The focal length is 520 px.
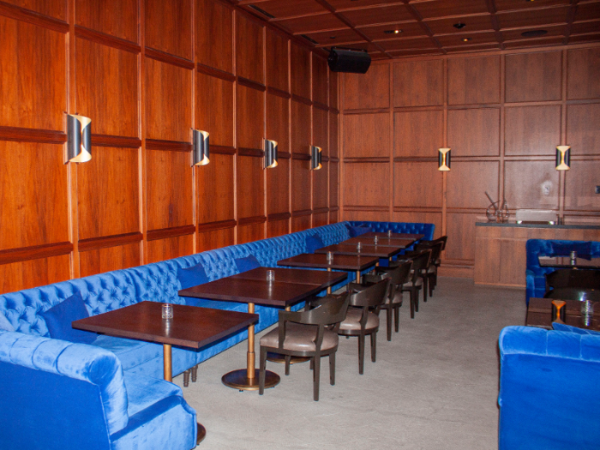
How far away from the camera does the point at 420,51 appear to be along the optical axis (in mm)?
9117

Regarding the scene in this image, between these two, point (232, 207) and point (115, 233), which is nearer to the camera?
point (115, 233)

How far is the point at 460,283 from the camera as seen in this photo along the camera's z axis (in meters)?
8.89

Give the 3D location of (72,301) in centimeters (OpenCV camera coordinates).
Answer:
(-162, 54, 373)

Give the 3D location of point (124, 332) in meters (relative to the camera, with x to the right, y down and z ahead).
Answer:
(-1.07, 0.65, 3.19)

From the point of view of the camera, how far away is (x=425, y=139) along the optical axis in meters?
9.68

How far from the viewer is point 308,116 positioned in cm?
859

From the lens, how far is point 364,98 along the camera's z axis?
995 centimetres

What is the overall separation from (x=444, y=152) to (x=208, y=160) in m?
5.17

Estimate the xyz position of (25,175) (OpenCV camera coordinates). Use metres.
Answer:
(-2.03, -0.37, 3.87)

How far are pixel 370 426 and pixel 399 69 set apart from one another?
7.60m

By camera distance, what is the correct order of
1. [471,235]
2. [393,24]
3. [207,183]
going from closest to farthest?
[207,183] < [393,24] < [471,235]

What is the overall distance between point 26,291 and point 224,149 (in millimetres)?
3114

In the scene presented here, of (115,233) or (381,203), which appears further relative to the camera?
(381,203)

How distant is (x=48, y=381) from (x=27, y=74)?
2427mm

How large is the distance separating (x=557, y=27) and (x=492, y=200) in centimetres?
299

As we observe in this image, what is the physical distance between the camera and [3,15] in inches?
144

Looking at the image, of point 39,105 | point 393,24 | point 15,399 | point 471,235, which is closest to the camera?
point 15,399

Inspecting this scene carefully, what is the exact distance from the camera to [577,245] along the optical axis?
7387mm

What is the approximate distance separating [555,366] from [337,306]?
165 centimetres

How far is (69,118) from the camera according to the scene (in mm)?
4125

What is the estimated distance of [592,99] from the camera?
8648mm

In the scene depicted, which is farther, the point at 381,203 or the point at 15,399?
the point at 381,203
